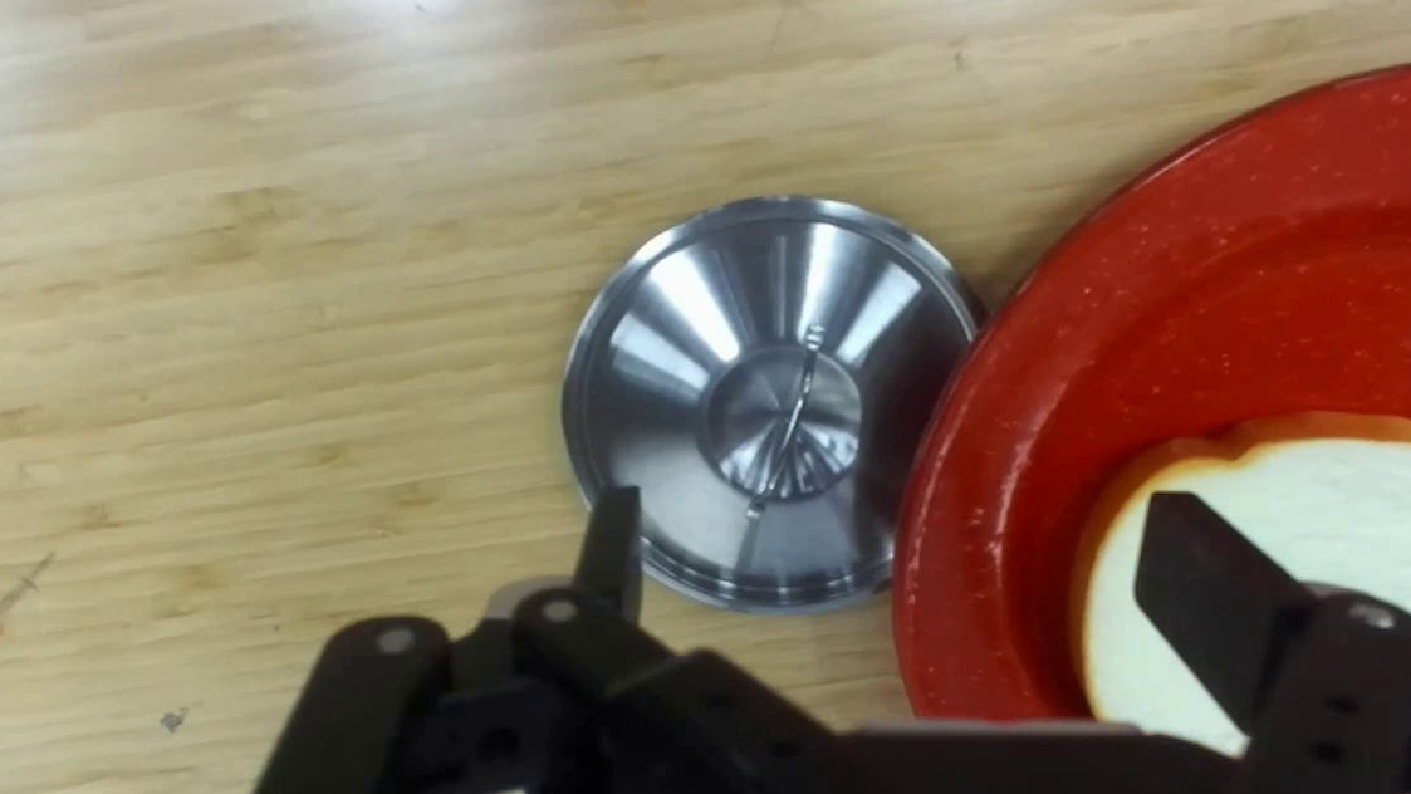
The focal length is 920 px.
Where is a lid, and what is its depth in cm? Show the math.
Location: (774, 405)
Edge pixels: (685, 593), (820, 200)
Size in the image = √((820 - 685)² + (593 - 200)²) = 416 px
Actual size ≈ 12.1 cm
Depth = focal length × actual size / size in the image = 920 × 12.1 / 416 = 26.8 cm
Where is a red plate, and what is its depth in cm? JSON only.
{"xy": [1242, 292], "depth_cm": 24.9}
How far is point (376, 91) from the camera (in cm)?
22.6
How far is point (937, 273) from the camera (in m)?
0.243
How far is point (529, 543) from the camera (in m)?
0.274
